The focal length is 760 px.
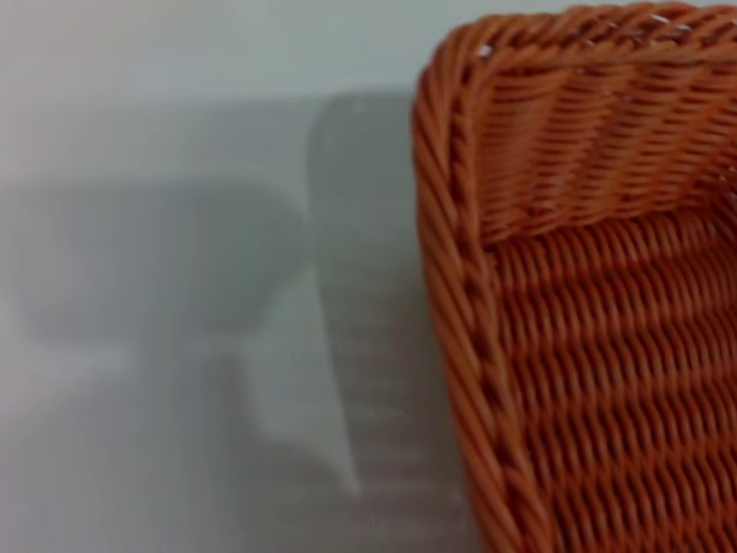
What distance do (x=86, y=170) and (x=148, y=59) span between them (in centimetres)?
5.2

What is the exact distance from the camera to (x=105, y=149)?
27.0 centimetres

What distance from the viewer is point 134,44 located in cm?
28.7

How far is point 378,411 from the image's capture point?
270mm

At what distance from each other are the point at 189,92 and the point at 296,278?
0.08 meters

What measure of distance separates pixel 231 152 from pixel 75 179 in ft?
0.18

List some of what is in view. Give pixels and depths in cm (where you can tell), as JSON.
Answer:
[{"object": "orange basket", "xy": [590, 298]}, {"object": "table", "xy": [220, 348], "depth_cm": 25.9}]

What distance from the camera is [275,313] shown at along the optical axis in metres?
0.27

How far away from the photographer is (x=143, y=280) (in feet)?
0.84

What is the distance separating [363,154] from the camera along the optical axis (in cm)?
30.1

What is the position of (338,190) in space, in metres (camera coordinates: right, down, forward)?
(-0.012, -0.033, 0.293)

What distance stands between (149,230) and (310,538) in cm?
11.8

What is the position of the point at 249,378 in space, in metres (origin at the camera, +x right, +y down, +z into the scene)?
(-0.041, 0.035, 0.259)

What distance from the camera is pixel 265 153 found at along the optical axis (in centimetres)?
28.8

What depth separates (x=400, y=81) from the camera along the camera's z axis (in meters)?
0.32
